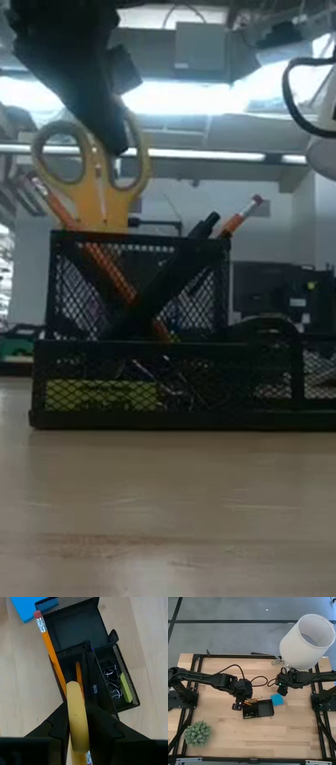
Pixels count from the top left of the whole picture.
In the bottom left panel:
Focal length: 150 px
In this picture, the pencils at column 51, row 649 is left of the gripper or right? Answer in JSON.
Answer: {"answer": "left"}
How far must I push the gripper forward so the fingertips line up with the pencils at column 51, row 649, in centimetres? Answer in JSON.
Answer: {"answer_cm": 7.3}
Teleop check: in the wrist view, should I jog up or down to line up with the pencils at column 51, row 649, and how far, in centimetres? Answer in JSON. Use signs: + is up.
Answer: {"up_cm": 3.3}
